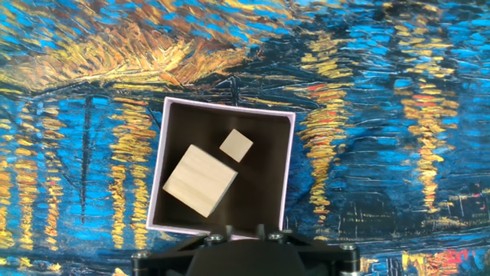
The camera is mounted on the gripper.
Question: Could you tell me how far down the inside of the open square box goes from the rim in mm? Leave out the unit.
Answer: 61

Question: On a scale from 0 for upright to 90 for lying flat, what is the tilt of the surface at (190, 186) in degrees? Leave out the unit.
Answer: 89

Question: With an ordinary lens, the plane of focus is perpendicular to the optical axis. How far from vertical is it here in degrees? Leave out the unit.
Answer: 85

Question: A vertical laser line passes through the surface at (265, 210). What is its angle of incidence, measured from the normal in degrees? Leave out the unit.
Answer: 7

